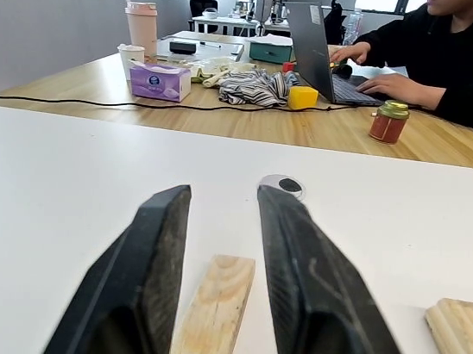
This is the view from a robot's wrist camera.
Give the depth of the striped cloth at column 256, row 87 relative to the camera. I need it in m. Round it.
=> 0.61 m.
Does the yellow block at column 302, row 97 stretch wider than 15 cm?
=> Nope.
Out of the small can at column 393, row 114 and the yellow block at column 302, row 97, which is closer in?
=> The small can.
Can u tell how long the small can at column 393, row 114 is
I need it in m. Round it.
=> 0.07 m.
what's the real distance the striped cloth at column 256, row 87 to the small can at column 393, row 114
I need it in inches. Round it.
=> 11 in.
